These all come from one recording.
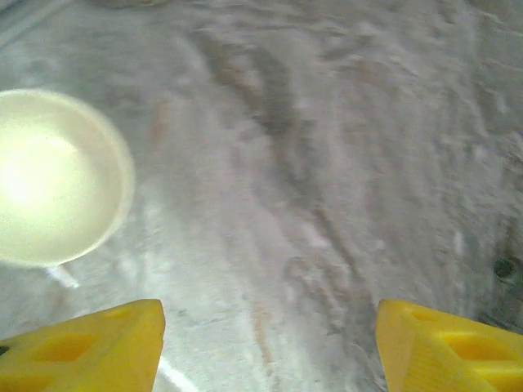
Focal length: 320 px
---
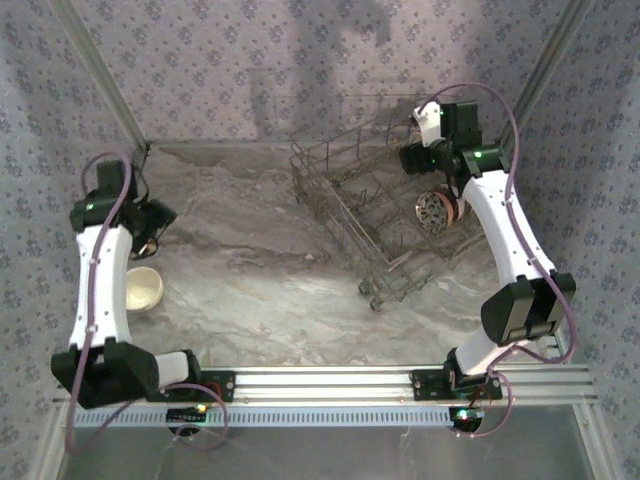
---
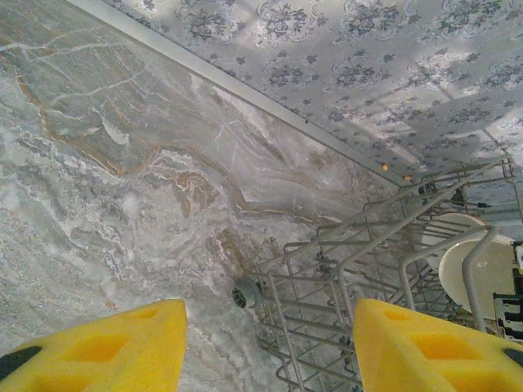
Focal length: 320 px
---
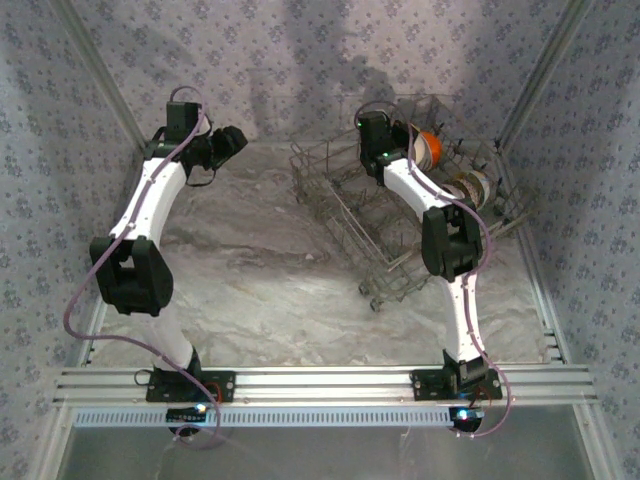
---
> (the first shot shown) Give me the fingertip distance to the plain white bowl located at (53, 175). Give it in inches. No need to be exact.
Close to 9 inches.
